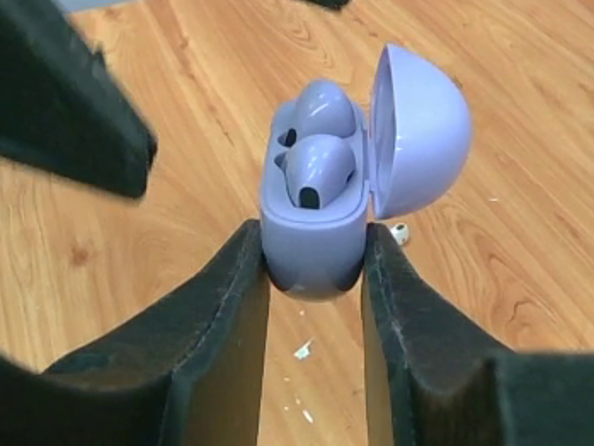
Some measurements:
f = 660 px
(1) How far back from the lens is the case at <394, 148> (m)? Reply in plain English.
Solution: The case at <394, 148> sits 0.113 metres from the camera.
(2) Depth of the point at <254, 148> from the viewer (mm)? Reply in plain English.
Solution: The distance between the lens and the point at <254, 148> is 547 millimetres.
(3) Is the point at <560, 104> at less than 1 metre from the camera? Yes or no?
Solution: Yes
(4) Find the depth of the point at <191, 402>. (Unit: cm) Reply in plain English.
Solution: The camera is separated from the point at <191, 402> by 7.2 centimetres.
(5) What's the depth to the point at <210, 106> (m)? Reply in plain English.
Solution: From the viewpoint of this photo, the point at <210, 106> is 0.588 metres away.
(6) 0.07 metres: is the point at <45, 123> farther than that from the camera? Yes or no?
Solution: Yes
